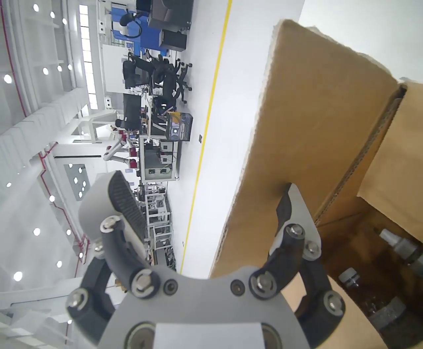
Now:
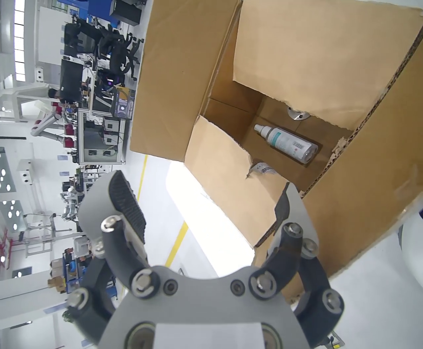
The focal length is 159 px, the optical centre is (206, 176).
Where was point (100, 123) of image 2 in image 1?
[157, 144]
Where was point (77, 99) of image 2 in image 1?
[138, 128]
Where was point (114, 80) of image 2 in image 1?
[167, 105]
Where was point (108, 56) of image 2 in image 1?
[161, 84]
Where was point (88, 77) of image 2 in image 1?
[146, 106]
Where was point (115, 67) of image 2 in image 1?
[167, 94]
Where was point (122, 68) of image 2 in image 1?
[173, 94]
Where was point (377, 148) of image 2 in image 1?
out of view
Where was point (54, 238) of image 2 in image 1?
hidden
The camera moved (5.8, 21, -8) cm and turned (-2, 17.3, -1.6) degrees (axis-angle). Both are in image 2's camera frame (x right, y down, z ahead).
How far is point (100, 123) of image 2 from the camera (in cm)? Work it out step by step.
In image 1: (157, 144)
Lens distortion: small
Corrected for the turn = (157, 144) rotated by (2, -17.3, 1.6) degrees = (98, 130)
Disparity in y = 130 - 123 = 7 px, too small to triangulate
Estimated depth ≈ 340.2 cm
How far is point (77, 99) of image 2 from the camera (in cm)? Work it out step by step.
In image 1: (138, 128)
Lens distortion: too large to triangulate
Estimated depth ≈ 262.8 cm
